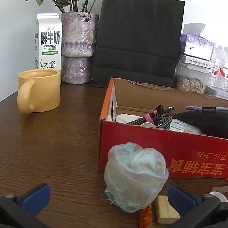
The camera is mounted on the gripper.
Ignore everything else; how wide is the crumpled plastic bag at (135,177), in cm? 5.9
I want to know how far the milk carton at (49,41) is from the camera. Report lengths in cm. 46.8
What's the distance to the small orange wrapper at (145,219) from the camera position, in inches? 6.4
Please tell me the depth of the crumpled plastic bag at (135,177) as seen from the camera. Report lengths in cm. 15.7
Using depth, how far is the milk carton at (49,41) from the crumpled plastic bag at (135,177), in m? 0.485
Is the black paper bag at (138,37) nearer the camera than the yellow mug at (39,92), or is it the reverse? yellow mug
